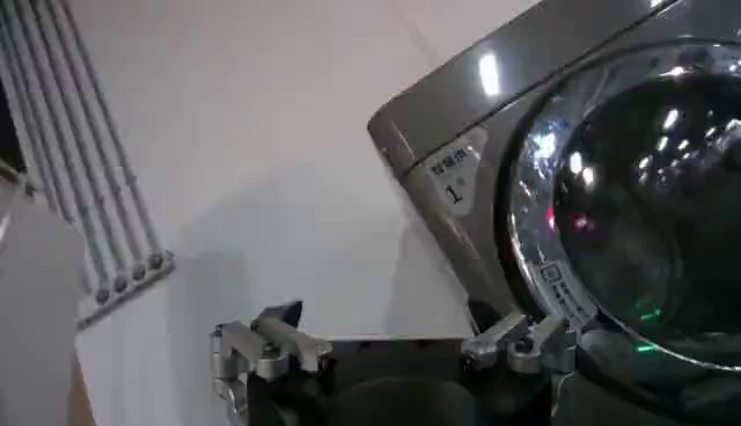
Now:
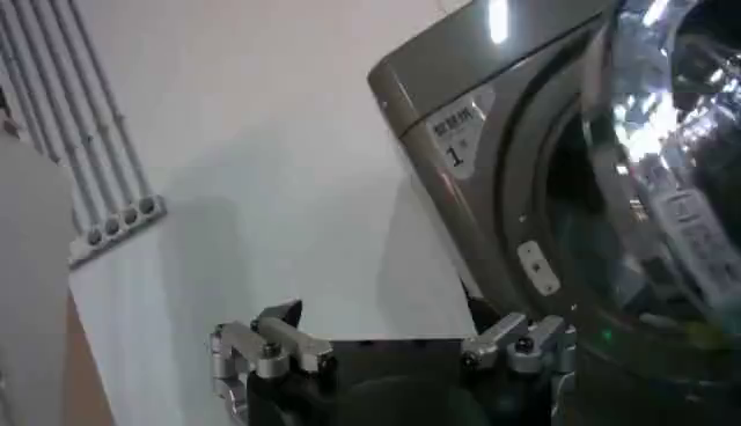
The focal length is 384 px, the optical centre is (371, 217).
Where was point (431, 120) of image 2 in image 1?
[428, 162]
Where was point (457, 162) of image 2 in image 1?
[457, 200]
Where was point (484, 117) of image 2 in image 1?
[479, 156]
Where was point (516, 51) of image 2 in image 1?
[506, 95]
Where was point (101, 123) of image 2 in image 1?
[114, 184]
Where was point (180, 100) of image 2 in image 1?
[189, 158]
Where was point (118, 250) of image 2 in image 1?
[126, 307]
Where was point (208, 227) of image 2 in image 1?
[216, 280]
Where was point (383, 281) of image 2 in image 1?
[392, 328]
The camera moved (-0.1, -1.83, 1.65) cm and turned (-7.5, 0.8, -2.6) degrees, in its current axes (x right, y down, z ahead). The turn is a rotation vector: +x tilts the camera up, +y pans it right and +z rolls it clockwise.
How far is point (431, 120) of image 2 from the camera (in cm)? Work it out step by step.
Same point in image 1: (428, 162)
Lens distortion: small
With the camera's turn undone = (428, 162) rotated by (7.5, -0.8, 2.6) degrees = (428, 112)
Shift in y = 112 − 120 = -8 px, too small to triangulate
Estimated depth ≈ 64.6 cm
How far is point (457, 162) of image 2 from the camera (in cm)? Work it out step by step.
Same point in image 1: (457, 200)
Lens distortion: small
With the camera's turn undone = (457, 200) rotated by (7.5, -0.8, 2.6) degrees = (454, 153)
Shift in y = 153 − 162 = -9 px, too small to triangulate
Estimated depth ≈ 63.3 cm
